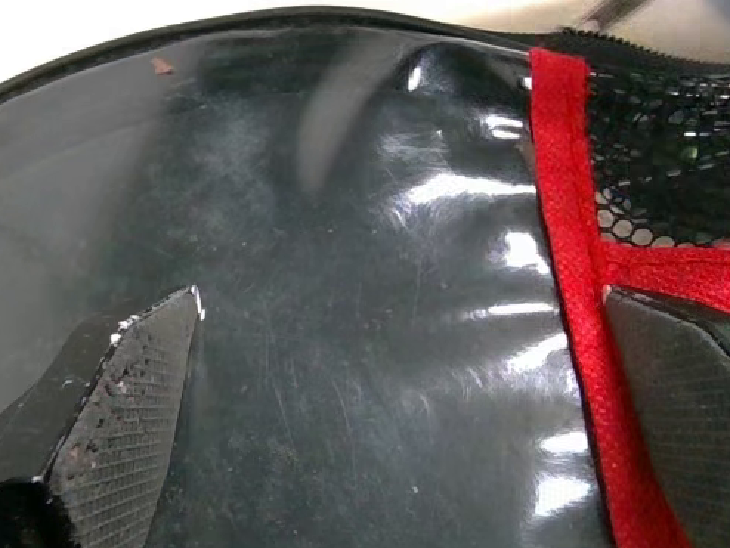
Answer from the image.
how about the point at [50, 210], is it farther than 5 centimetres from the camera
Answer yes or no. Yes.
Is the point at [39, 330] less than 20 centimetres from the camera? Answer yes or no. Yes.
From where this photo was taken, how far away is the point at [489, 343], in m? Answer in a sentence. The distance from the camera to the point at [489, 343] is 0.104 metres.
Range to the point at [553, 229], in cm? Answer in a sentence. In camera coordinates, the point at [553, 229] has a depth of 11.1 centimetres.
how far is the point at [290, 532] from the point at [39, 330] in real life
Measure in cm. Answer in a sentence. Measured in 3D, the distance from the point at [39, 330] to the point at [290, 532] is 5.8 centimetres.
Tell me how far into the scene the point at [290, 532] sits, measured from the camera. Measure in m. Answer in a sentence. The depth of the point at [290, 532] is 0.100 metres.
